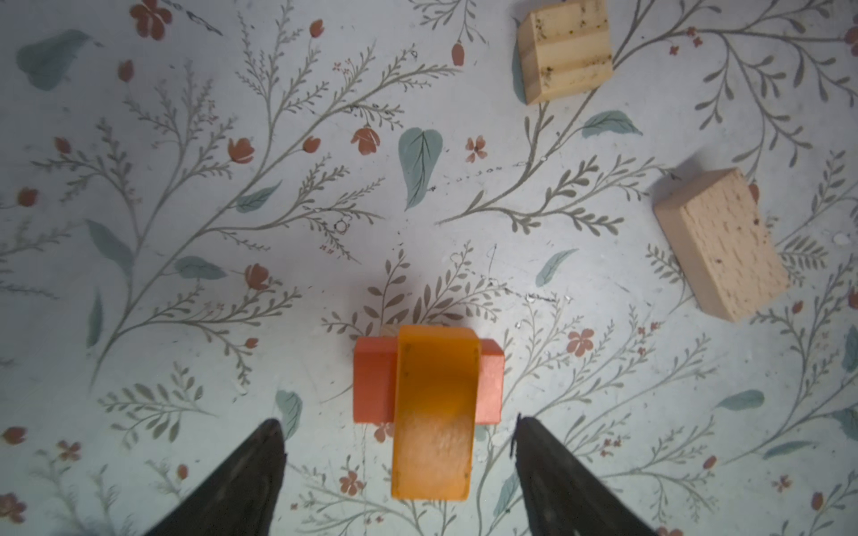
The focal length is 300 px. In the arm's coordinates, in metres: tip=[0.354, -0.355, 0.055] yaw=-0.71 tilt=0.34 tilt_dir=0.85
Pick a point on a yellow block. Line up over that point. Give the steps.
Yellow block: at (439, 352)
Where the gripper would land: (401, 418)
Error right in the image ≈ 0.012 m
Error up in the image ≈ 0.022 m
Image right, in the arm's axes = (cos(yaw), sin(yaw)) = (cos(-0.71), sin(-0.71)) = (0.758, -0.652)
Image up, in the arm's axes = (-sin(yaw), cos(yaw)) = (0.652, 0.758)
Move = error right × image right + error up × image up = 0.012 × (0.758, -0.652) + 0.022 × (0.652, 0.758) = (0.023, 0.009) m
Goal = tip + move = (0.354, -0.355) + (0.023, 0.009) = (0.377, -0.346) m
Distance to move = √(0.023² + 0.009²) = 0.025 m
Already lined up (within 0.02 m)? 0.025 ≥ 0.02, so no
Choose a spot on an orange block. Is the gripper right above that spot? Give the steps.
Orange block: at (373, 389)
Where the gripper would land: (401, 418)
Error right in the image ≈ -0.011 m
Error up in the image ≈ 0.002 m
Image right, in the arm's axes = (cos(yaw), sin(yaw)) = (cos(-0.71), sin(-0.71)) = (0.758, -0.652)
Image up, in the arm's axes = (-sin(yaw), cos(yaw)) = (0.652, 0.758)
Move = error right × image right + error up × image up = -0.011 × (0.758, -0.652) + 0.002 × (0.652, 0.758) = (-0.007, 0.009) m
Goal = tip + move = (0.354, -0.355) + (-0.007, 0.009) = (0.347, -0.346) m
Distance to move = √((-0.007)² + 0.009²) = 0.011 m
Lined up (within 0.02 m)? 0.011 < 0.02, so yes
